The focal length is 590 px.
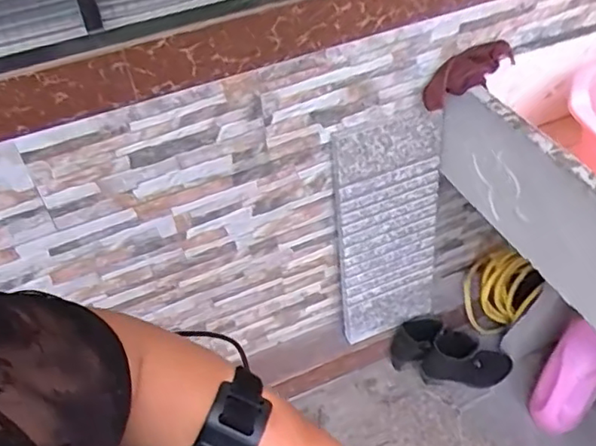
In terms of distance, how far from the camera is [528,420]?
1471 mm

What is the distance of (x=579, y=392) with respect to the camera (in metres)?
1.350

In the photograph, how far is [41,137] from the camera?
0.880 meters

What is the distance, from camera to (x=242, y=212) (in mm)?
1178

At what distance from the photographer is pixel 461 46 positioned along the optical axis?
116.4cm

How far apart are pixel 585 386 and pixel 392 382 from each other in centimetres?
45.5

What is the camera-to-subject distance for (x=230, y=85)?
3.186ft

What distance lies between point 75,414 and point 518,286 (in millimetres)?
1493

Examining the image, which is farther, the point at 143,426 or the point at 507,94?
the point at 507,94

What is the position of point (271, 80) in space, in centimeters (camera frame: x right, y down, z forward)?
(-4.4, -24.1, 99.9)

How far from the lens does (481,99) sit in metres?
1.079

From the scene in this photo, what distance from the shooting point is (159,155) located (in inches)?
39.34

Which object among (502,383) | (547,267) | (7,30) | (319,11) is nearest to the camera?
(7,30)

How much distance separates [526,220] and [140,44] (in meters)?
0.725

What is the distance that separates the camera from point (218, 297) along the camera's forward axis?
4.348 ft

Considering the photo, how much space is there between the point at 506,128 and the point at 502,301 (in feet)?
2.297

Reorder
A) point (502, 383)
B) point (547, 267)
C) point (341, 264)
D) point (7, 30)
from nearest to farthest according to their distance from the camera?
point (7, 30)
point (547, 267)
point (341, 264)
point (502, 383)

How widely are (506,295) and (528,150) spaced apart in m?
0.683

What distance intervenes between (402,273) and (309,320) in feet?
0.893

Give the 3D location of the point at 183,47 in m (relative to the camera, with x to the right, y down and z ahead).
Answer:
(-0.172, -0.264, 0.887)

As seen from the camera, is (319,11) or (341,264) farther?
(341,264)

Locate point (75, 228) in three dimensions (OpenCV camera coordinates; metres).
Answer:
(-0.387, 0.009, 1.024)

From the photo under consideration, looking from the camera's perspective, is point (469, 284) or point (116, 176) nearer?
point (116, 176)
